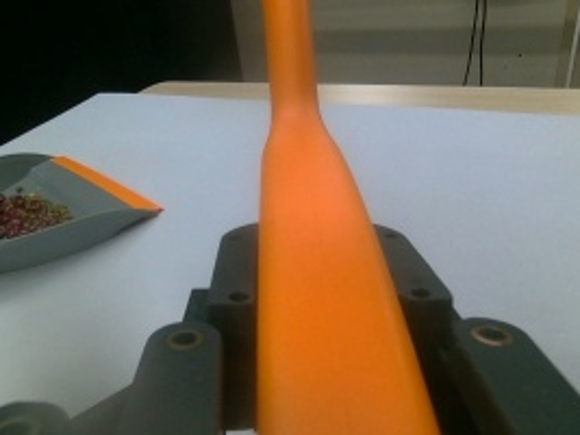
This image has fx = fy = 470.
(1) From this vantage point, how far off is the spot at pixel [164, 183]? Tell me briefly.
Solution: From where the picture was taken, the spot at pixel [164, 183] is about 35.9 cm away.
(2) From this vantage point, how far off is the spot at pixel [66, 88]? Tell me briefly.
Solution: From where the picture was taken, the spot at pixel [66, 88] is about 115.4 cm away.
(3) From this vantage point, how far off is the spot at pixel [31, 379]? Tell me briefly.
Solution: From where the picture was taken, the spot at pixel [31, 379] is about 21.2 cm away.
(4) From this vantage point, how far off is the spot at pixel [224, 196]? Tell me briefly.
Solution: From where the picture was taken, the spot at pixel [224, 196] is about 32.7 cm away.
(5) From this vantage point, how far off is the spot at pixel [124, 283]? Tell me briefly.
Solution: From where the picture was taken, the spot at pixel [124, 283] is about 26.2 cm away.
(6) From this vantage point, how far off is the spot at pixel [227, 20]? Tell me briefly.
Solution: From where the picture was taken, the spot at pixel [227, 20] is about 134.9 cm away.
